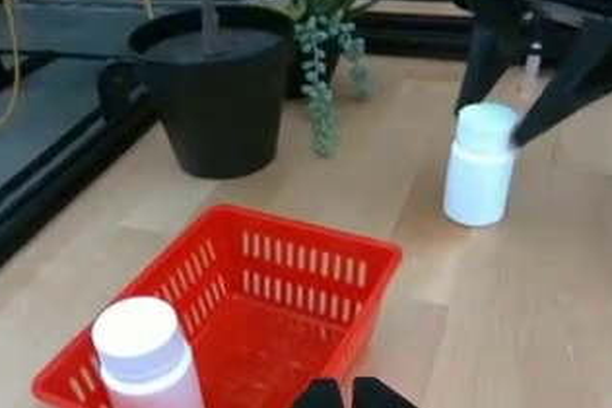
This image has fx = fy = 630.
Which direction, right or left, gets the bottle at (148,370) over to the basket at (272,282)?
Right.
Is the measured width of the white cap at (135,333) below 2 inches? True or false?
True.
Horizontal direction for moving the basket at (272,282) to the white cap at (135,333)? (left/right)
Left.
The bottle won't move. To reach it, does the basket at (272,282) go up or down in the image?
Down.
